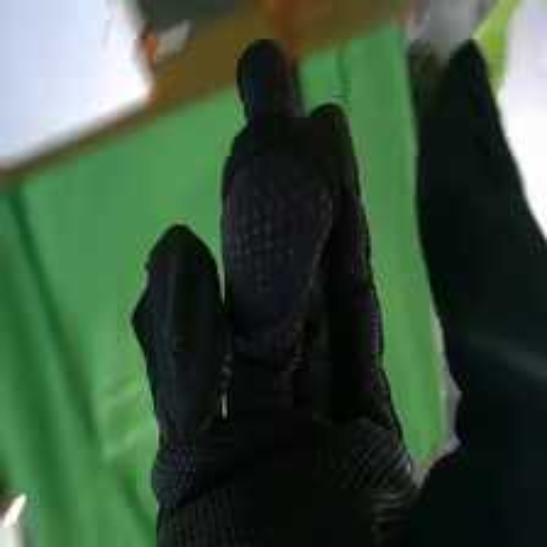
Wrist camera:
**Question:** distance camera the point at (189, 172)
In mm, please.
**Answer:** The camera is 1135mm from the point at (189, 172).

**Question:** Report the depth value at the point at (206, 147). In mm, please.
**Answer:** The point at (206, 147) sits about 1143mm away.

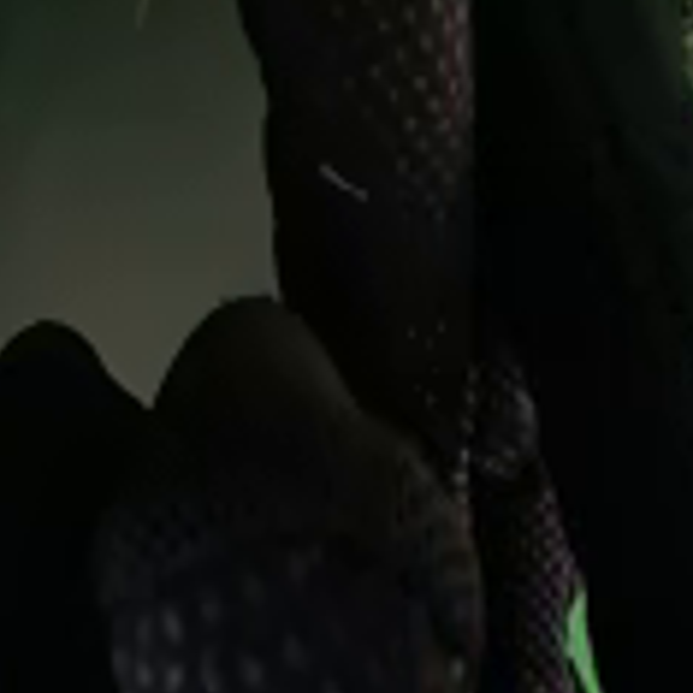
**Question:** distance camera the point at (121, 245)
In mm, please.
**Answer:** The camera is 145mm from the point at (121, 245).

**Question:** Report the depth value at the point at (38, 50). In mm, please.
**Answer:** The point at (38, 50) sits about 95mm away.

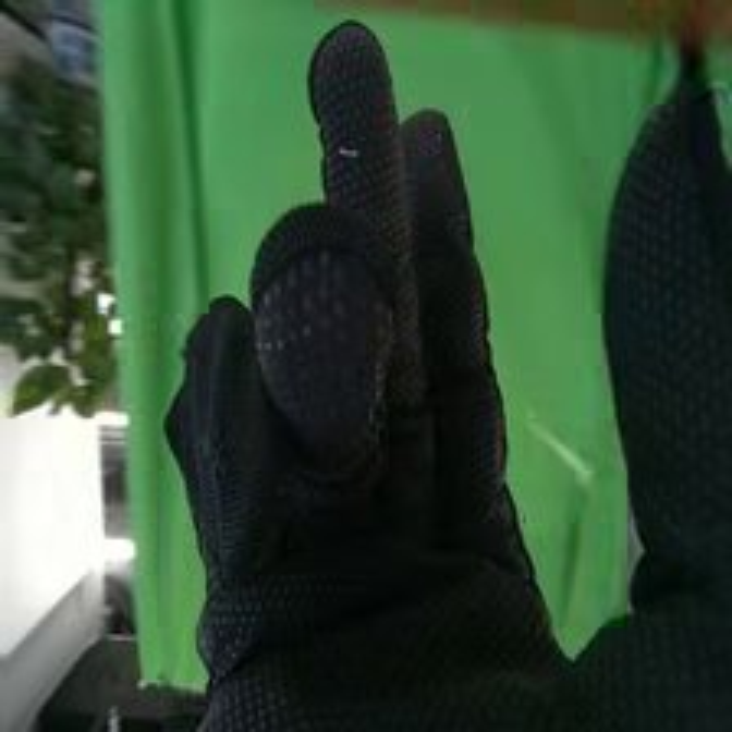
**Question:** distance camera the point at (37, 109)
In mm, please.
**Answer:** The camera is 2157mm from the point at (37, 109).

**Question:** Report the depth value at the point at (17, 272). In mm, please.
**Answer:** The point at (17, 272) sits about 2205mm away.

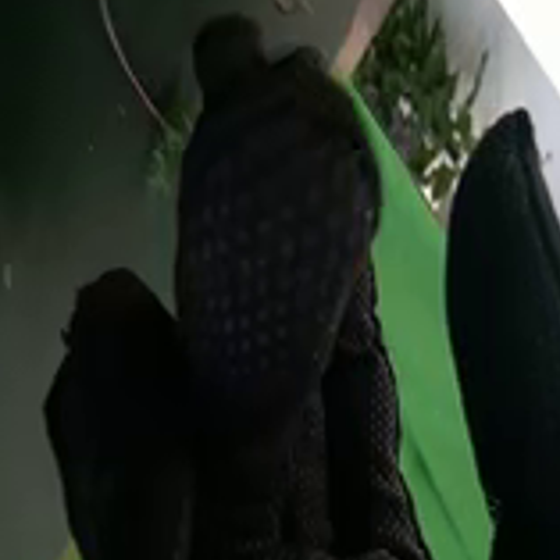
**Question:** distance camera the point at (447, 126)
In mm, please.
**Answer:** The camera is 3093mm from the point at (447, 126).

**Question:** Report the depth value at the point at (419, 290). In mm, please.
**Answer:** The point at (419, 290) sits about 1384mm away.

